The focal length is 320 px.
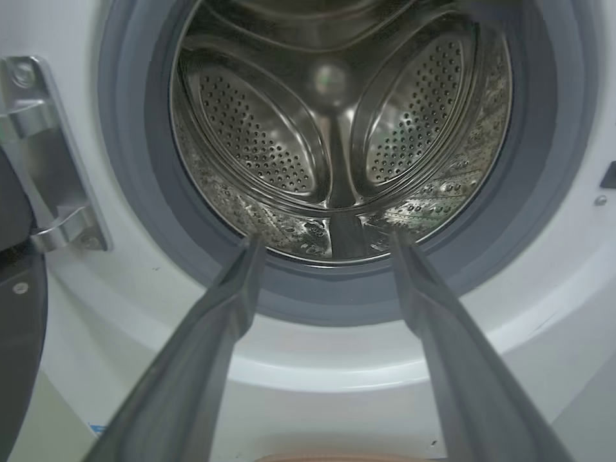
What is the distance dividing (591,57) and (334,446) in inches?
19.39

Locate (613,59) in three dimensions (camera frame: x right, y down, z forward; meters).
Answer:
(0.196, -0.111, 0.177)

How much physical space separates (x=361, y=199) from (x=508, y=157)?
0.41 meters

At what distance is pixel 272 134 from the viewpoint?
0.62m

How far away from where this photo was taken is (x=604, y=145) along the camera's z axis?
20.8 centimetres

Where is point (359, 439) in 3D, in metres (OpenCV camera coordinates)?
(0.068, 0.275, 0.415)

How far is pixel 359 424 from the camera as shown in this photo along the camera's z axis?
1.284ft

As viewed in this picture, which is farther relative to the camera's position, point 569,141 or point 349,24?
point 349,24

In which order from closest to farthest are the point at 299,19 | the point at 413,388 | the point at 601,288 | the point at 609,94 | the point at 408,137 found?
the point at 609,94, the point at 601,288, the point at 413,388, the point at 299,19, the point at 408,137

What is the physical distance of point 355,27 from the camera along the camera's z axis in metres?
0.49

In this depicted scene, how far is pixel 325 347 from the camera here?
34.0 cm

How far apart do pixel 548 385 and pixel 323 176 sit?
19.39 inches

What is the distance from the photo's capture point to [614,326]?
0.29m

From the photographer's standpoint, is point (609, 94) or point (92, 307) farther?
point (92, 307)

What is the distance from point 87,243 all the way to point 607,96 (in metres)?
0.40

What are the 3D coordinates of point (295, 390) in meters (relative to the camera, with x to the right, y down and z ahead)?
(-0.013, 0.173, 0.348)

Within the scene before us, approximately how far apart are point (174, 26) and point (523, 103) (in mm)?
258

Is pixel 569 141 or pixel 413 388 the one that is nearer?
pixel 569 141

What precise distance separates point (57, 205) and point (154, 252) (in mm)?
76

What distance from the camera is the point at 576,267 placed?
26.7 centimetres

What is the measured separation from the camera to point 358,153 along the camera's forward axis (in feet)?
2.05

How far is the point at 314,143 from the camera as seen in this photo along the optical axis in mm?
613

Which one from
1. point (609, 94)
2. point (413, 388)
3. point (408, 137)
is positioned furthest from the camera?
point (408, 137)
